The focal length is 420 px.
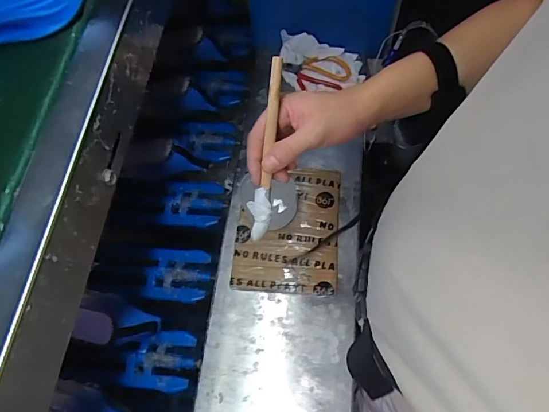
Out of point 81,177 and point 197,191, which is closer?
point 81,177

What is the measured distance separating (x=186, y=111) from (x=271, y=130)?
1.725 ft

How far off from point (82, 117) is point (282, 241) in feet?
1.35

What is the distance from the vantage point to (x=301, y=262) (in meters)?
0.71

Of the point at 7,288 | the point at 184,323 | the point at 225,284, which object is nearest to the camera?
the point at 7,288

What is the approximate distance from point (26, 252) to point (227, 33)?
85.0 centimetres

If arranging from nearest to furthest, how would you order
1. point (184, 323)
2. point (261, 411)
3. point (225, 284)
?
point (261, 411) → point (225, 284) → point (184, 323)

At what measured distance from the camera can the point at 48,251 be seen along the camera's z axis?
0.35 meters

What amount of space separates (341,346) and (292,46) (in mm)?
622

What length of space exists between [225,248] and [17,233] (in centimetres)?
41.7

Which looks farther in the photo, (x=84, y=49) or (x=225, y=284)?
(x=225, y=284)

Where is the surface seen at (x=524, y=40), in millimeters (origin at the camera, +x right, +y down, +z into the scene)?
(174, -115, 280)

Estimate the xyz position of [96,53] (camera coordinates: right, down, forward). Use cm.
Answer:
(-17.5, -15.1, 42.6)

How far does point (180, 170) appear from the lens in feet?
2.76

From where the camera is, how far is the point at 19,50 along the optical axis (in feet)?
1.42

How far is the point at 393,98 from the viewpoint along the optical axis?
0.41 metres

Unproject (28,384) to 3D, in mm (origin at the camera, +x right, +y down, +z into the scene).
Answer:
(-188, 137, 333)

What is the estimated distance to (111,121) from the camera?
1.406 feet

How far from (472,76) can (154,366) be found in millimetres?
635

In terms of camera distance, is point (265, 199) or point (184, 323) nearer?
point (265, 199)

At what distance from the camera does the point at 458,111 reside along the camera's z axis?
0.33 metres

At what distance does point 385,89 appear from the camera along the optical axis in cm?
40.6

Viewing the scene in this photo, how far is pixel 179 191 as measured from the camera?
2.802 feet
